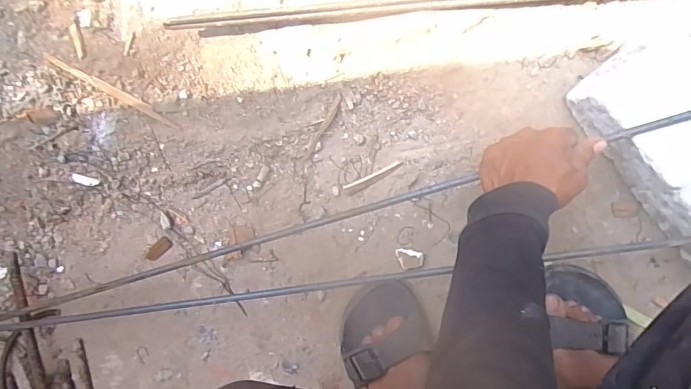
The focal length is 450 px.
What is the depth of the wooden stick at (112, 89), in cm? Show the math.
Edge pixels: (44, 56), (179, 126)
Actual size ≈ 18.5 cm
Apparent size = √((179 − 44)² + (126 − 56)²) = 152 px
Depth = focal length × actual size ÷ apparent size = 450 × 18.5 ÷ 152 = 54.8 cm
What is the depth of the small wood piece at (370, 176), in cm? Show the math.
Edge pixels: (344, 189), (402, 161)
Actual size ≈ 8.2 cm
Apparent size = √((402 − 344)² + (189 − 161)²) = 64 px
Depth = focal length × actual size ÷ apparent size = 450 × 8.2 ÷ 64 = 57.7 cm
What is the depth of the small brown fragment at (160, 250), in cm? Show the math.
Edge pixels: (146, 259), (170, 239)
Actual size ≈ 4.1 cm
Apparent size = √((170 − 146)² + (259 − 239)²) = 31 px
Depth = focal length × actual size ÷ apparent size = 450 × 4.1 ÷ 31 = 59.5 cm
